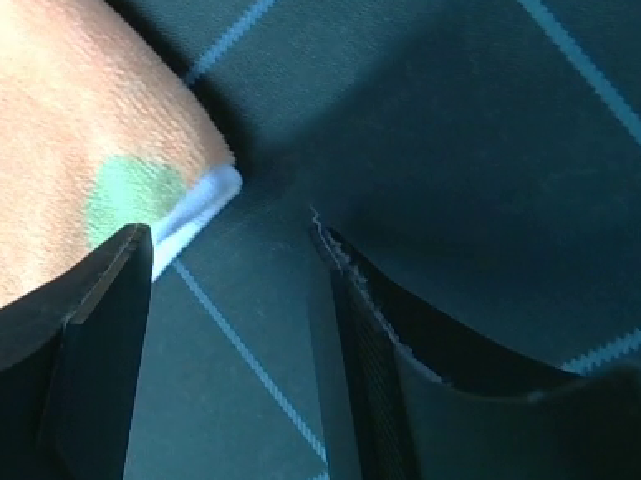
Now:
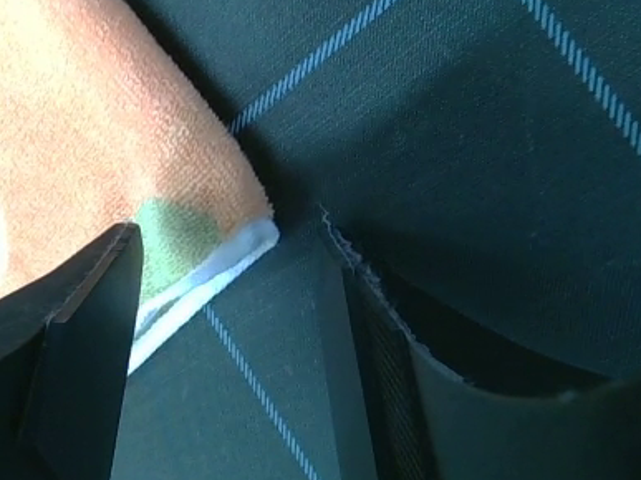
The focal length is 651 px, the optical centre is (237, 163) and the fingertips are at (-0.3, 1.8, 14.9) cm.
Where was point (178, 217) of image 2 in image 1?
[140, 172]
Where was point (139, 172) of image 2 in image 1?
[98, 131]
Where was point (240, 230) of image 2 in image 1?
[203, 179]
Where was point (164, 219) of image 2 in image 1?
[128, 175]
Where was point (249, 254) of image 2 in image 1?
[213, 202]
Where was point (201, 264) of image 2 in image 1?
[167, 216]
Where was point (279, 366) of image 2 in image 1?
[251, 311]
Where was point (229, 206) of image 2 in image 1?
[190, 155]
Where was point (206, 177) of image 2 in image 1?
[165, 129]
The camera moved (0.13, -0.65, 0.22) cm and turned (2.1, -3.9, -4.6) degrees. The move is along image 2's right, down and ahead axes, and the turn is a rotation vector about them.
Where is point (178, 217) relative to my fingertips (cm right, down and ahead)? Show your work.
In image 1: (140, 172)
Lens distortion: small
Without the rotation = (140, 172) rotated by (-2.1, 3.9, 4.6) degrees = (183, 190)
Disparity in y = 190 − 217 = -27 px
Pixels from centre = 190 − 163 = 27 px
Depth = (focal length × move down − pixels from centre × move ahead) / disparity = (651 × (-0.65) − 27 × 0.22) / (-27) = (-423.15 − 5.94) / (-27) = -429.09 / (-27) = 15.9 cm
Right of the camera = (x − centre x) × depth / focal length = (178 − 237) × 15.9 / 651 = -1.4 cm
Down from the camera = (y − centre y) × depth / focal length = (217 − 163) × 15.9 / 651 = 1.3 cm
From the fingertips = (right, down, depth) − fingertips = (-1.4, 1.3, 15.9) − (-0.3, 1.8, 14.9) = (-1.1, -0.5, 1.0) cm
If I closed now, would that point be between the fingertips? maybe
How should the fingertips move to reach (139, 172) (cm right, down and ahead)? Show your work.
In image 1: (98, 131)
Lens distortion: small
Without the rotation = (98, 131) rotated by (-2.1, 3.9, 4.6) degrees = (146, 146)
Disparity in y = 146 − 172 = -26 px
Pixels from centre = 146 − 163 = -17 px
Depth = (focal length × move down − pixels from centre × move ahead) / disparity = (651 × (-0.65) − (-17) × 0.22) / (-26) = (-423.15 − (-3.74)) / (-26) = -419.41 / (-26) = 16.1 cm
Right of the camera = (x − centre x) × depth / focal length = (139 − 237) × 16.1 / 651 = -2.4 cm
Down from the camera = (y − centre y) × depth / focal length = (172 − 163) × 16.1 / 651 = 0.2 cm
From the fingertips = (right, down, depth) − fingertips = (-2.4, 0.2, 16.1) − (-0.3, 1.8, 14.9) = (-2.1, -1.6, 1.2) cm
If I closed now, would that point be between the fingertips? no
